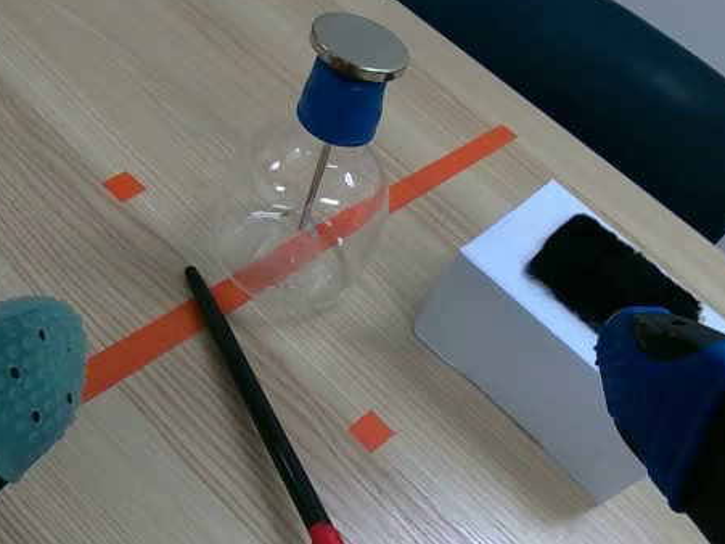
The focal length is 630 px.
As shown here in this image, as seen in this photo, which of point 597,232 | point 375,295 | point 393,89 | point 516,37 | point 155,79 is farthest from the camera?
point 516,37

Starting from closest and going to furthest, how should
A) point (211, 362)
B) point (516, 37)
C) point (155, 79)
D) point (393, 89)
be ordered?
point (211, 362), point (155, 79), point (393, 89), point (516, 37)

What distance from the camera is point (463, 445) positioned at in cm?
35.9

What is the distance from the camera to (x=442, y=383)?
38.2 centimetres

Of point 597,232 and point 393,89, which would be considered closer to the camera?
point 597,232

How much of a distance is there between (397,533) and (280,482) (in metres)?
0.066

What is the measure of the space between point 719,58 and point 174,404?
1.357m

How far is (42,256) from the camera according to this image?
1.178ft

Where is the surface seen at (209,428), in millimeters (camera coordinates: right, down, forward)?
(-78, 81, 323)

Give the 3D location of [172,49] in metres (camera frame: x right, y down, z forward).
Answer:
(-0.148, -0.173, 0.510)

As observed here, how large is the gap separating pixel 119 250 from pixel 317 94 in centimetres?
15.8

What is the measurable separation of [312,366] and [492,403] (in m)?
0.114

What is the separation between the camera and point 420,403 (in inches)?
14.53

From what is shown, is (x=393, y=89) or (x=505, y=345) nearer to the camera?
(x=505, y=345)

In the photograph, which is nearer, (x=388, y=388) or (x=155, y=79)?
(x=388, y=388)

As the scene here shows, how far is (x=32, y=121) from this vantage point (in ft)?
1.378

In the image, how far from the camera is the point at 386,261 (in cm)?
43.4

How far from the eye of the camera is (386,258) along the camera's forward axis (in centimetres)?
43.6

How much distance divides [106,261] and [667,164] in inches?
21.16

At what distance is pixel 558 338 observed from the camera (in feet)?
1.072

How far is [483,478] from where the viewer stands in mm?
349

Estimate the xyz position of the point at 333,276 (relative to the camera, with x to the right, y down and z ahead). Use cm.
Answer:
(-1.6, 0.3, 36.2)

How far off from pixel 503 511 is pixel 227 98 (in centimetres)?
35.4
